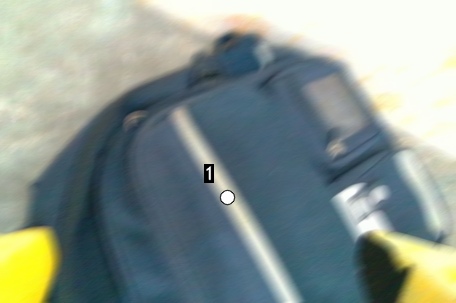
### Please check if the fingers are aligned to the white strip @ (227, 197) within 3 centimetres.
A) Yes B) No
B

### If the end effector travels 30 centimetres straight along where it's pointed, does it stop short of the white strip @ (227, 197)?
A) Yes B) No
B

